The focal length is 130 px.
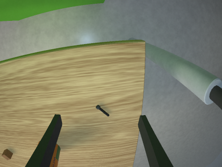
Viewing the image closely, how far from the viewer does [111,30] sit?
1.058 meters

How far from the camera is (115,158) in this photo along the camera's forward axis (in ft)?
1.301

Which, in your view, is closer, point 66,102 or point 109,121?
point 66,102

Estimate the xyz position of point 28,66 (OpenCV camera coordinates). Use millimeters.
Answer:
(-169, -34, 225)

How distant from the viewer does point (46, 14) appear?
0.906 metres

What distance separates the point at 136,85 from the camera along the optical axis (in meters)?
0.276

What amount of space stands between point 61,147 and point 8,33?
4.028 ft

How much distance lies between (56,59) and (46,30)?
3.192 ft

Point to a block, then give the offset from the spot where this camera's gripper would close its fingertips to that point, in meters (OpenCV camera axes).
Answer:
(7, 154), offset (-0.378, 0.234, 0.177)

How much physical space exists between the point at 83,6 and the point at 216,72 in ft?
6.250

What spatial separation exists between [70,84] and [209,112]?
246.1cm

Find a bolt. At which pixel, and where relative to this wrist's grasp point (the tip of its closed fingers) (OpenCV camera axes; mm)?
(99, 108), offset (-14, 13, 137)

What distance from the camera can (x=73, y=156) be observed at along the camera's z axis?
1.201 feet

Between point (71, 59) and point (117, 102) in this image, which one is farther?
point (117, 102)

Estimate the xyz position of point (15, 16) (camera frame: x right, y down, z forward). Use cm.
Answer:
(-71.4, -51.4, 68.9)

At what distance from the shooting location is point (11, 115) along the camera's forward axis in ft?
0.884

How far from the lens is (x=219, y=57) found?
1.330 metres

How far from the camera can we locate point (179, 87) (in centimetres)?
142.6

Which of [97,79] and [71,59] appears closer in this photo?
[71,59]
